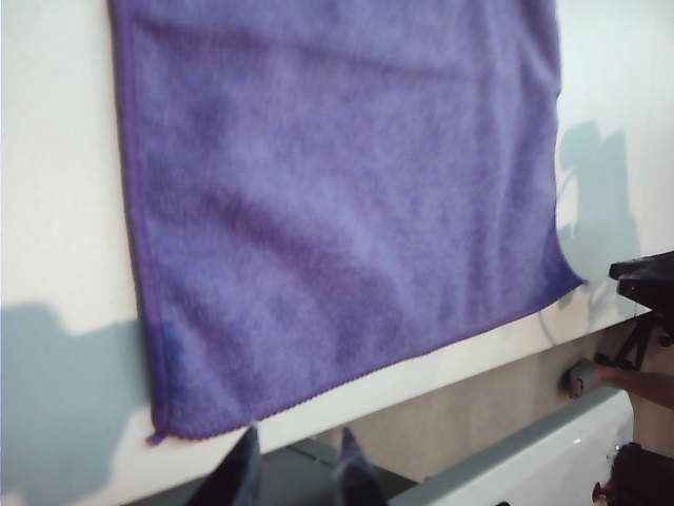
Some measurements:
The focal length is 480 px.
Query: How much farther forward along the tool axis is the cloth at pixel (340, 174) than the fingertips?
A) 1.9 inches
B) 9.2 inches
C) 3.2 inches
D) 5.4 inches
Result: D
